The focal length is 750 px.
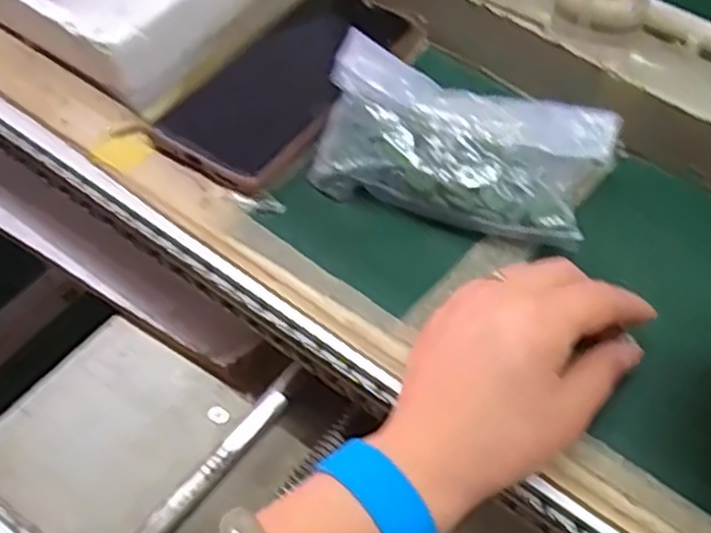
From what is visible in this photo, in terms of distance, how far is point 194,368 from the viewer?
494 millimetres

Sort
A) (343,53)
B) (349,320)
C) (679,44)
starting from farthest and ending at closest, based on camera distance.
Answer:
(679,44), (343,53), (349,320)

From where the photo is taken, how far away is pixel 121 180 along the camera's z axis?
445 millimetres

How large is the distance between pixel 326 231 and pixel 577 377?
175 millimetres

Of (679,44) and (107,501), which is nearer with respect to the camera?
(107,501)

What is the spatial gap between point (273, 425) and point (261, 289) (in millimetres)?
90

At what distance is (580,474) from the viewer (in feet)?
1.03

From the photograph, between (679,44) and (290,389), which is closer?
(290,389)

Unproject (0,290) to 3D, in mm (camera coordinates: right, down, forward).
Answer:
(-519, 42, 1206)

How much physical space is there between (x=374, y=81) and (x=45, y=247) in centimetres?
28.1

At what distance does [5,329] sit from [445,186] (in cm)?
104.5

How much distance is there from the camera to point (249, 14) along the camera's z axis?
1.638 feet

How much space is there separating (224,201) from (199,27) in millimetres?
127

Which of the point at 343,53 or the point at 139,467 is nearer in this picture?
the point at 343,53

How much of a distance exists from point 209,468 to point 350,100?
213 mm

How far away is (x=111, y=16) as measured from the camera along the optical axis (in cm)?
46.0

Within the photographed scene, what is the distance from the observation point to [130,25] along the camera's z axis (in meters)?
0.46

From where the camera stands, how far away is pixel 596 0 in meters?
0.61

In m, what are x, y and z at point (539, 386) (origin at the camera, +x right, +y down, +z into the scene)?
(0.073, 0.047, 0.286)

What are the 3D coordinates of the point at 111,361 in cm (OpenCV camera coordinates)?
(-15.7, 6.4, 51.5)

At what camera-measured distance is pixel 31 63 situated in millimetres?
492

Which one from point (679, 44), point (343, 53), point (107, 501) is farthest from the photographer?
point (679, 44)

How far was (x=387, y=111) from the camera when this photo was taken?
15.80 inches
